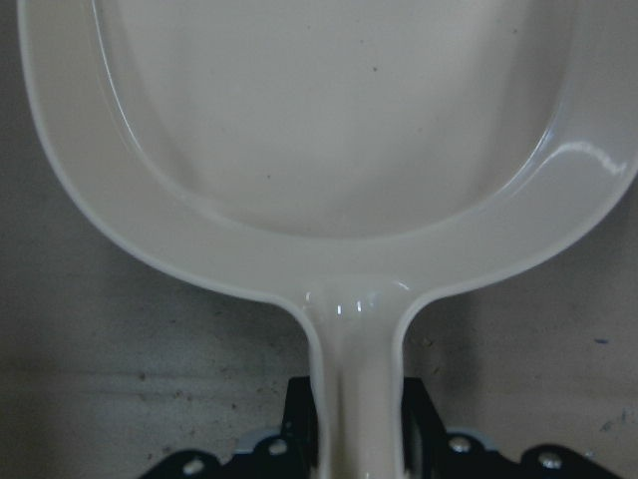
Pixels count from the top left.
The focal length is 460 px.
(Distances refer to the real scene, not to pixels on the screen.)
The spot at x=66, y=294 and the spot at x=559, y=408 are 24.9 cm apart.
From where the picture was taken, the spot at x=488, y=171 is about 20.8 cm away.
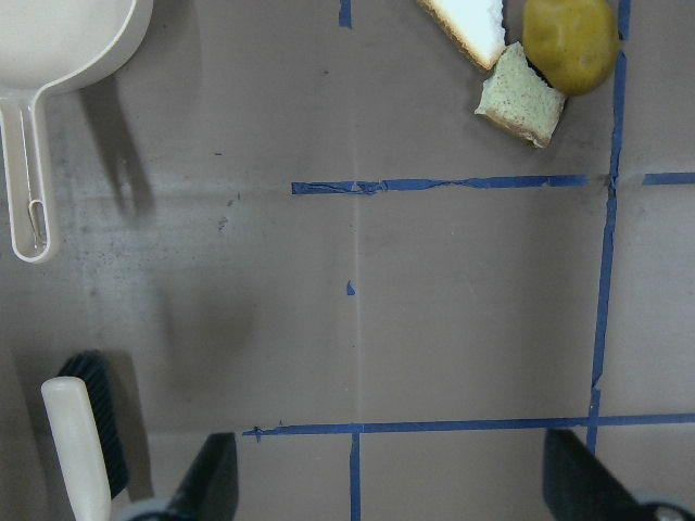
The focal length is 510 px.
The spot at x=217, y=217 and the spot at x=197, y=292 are 7.4 cm apart.
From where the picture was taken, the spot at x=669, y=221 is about 46.4 cm away.
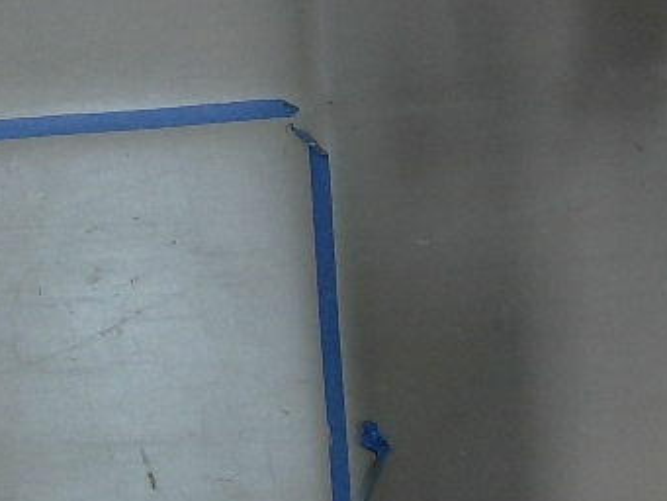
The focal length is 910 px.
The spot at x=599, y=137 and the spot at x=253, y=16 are 18.4 cm apart.
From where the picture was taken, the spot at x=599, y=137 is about 46.5 cm away.
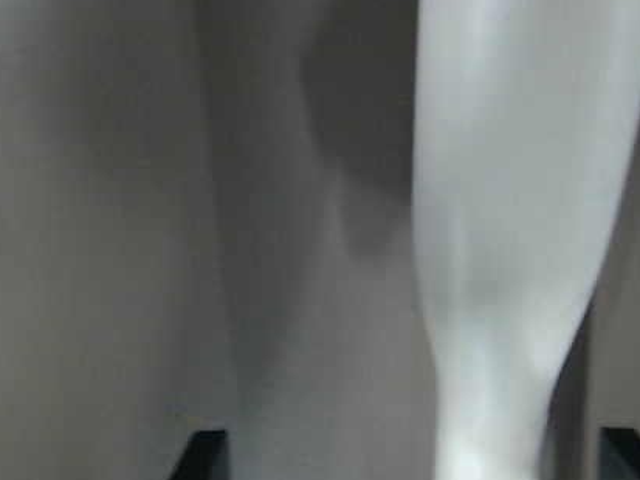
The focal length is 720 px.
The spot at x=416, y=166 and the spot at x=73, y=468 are 18.1 cm apart.
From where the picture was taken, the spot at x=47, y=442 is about 26.3 cm away.
